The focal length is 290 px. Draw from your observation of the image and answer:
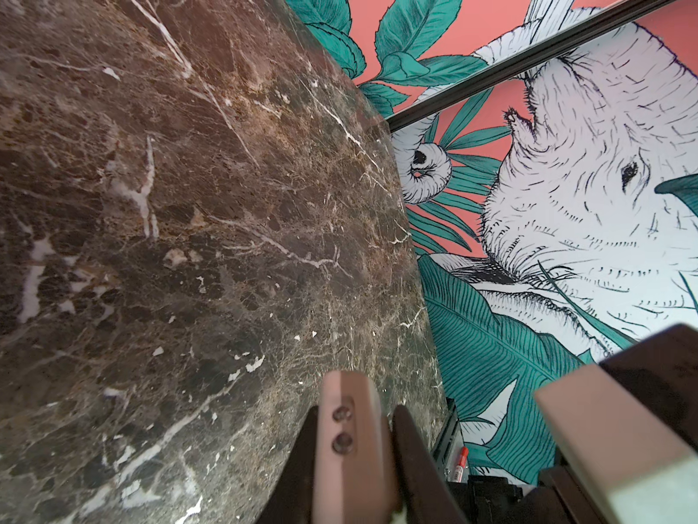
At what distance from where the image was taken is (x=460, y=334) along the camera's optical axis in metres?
0.76

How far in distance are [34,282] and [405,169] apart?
31.78 inches

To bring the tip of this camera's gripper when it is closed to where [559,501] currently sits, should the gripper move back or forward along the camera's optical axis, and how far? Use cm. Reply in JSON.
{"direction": "forward", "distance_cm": 2.6}

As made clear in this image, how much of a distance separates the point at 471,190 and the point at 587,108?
28.9cm

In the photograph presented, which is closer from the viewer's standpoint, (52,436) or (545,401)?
(545,401)

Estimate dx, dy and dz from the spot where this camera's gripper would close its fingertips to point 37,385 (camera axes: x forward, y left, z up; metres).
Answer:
(0.049, 0.149, -0.006)

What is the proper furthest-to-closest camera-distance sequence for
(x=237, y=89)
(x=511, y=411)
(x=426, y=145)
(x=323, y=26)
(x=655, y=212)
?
(x=426, y=145), (x=511, y=411), (x=655, y=212), (x=323, y=26), (x=237, y=89)

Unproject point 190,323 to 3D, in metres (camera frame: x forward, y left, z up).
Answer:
(0.213, 0.111, -0.040)

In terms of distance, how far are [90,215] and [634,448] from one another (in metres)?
0.25

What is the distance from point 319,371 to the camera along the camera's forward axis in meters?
0.32

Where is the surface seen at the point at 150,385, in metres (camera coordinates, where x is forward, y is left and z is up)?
(0.184, 0.120, -0.070)

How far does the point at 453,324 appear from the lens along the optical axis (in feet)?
2.51

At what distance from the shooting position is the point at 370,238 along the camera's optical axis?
0.52 meters

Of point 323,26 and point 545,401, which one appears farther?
point 323,26

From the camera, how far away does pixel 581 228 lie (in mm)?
636

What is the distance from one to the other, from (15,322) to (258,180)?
0.657ft

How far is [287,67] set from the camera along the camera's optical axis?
39.5 centimetres

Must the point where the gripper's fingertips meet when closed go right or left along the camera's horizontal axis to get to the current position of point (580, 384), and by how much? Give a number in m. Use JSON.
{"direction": "right", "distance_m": 0.062}

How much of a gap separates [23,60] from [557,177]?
833 mm

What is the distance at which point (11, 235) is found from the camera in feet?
0.48

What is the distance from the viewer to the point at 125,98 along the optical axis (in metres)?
0.20

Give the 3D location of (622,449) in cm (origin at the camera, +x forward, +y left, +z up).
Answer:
(6.6, -6.3, -4.0)

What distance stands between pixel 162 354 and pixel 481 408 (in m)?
0.75

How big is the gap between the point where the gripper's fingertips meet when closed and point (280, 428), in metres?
0.20

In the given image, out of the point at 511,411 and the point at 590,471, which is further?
the point at 511,411

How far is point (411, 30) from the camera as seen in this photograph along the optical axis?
580 mm

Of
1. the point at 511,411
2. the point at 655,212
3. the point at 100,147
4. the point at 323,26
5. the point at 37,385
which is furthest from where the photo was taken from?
the point at 511,411
